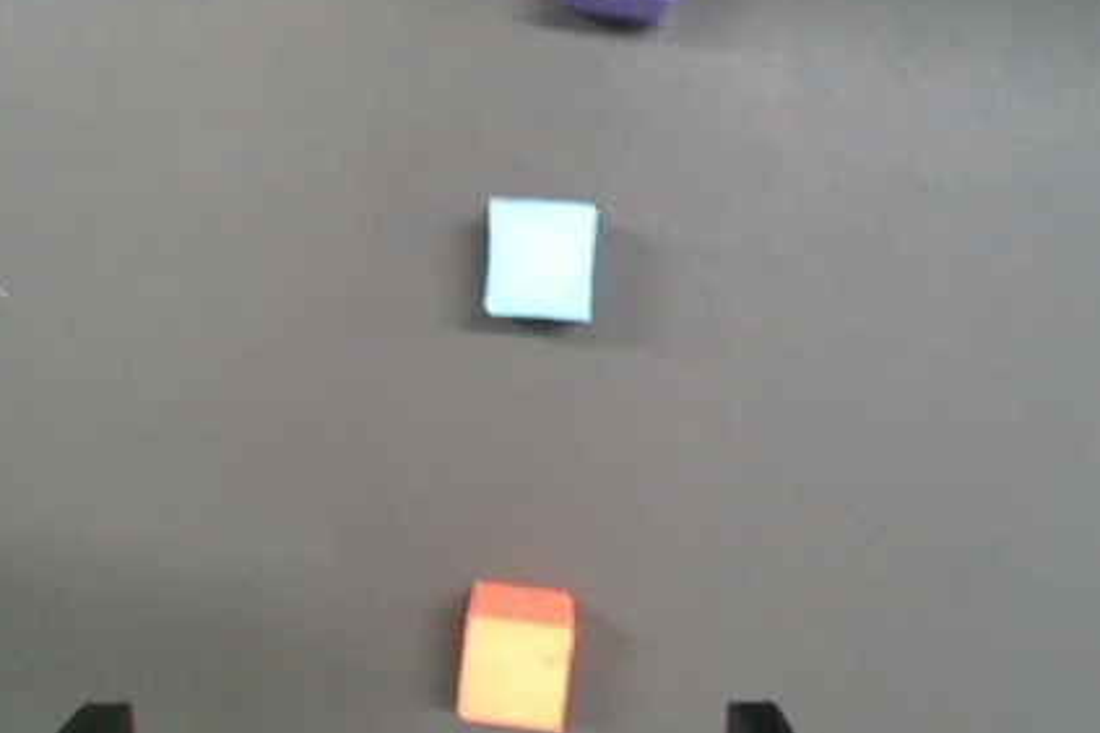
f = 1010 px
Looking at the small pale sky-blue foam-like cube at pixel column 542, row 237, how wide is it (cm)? About 5.7 centimeters, judging by the image.
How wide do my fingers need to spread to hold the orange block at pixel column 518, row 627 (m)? It's about 0.061 meters across.
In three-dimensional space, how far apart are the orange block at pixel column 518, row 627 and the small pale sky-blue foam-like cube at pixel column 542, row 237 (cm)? roughly 22.1 centimeters
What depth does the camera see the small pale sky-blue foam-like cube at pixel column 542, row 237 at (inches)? 21.6 inches.
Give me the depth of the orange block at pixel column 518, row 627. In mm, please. Somewhere near 575 millimeters.
